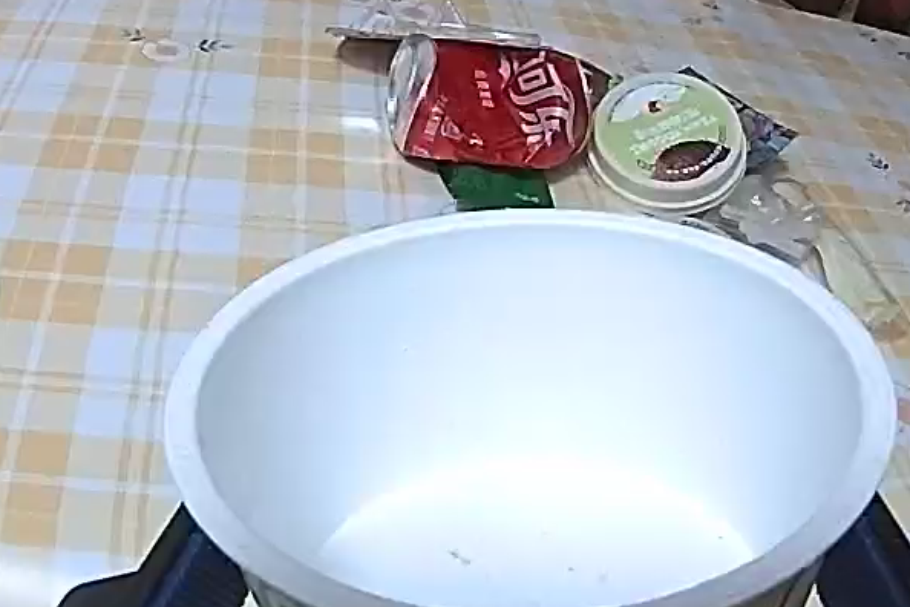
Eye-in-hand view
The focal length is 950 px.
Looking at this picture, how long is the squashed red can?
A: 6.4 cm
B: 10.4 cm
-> B: 10.4 cm
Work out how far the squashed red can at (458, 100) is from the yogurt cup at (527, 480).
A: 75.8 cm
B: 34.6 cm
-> B: 34.6 cm
